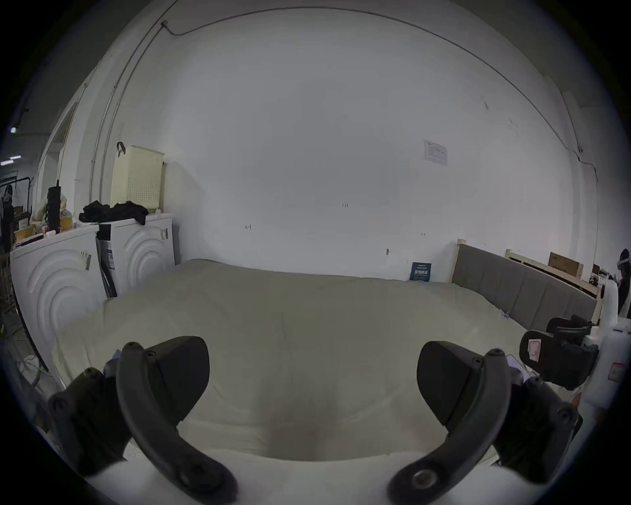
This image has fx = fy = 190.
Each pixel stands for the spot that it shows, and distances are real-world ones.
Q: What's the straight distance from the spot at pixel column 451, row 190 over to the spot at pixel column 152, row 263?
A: ~2.18 m
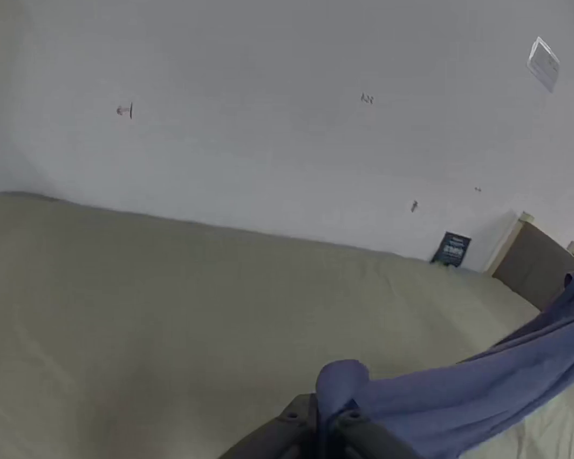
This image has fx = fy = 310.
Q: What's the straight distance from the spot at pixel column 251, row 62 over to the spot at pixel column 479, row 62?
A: ~0.74 m
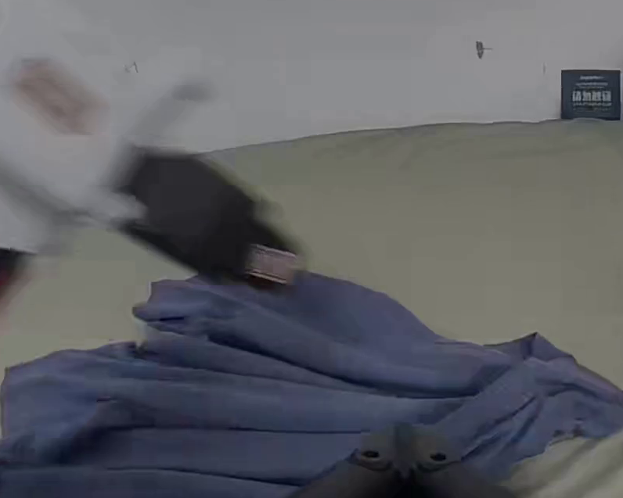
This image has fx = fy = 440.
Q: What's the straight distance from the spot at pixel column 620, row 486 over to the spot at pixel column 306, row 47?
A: ~1.11 m
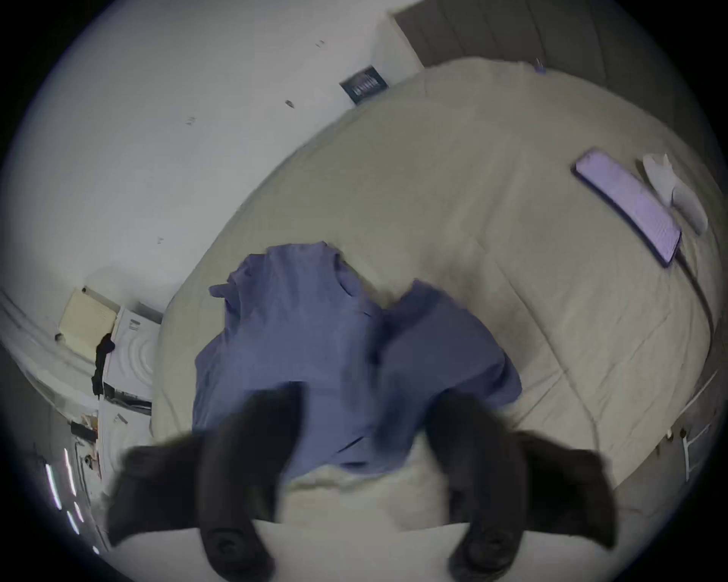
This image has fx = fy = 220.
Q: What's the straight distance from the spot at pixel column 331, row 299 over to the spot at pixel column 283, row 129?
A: ~0.91 m
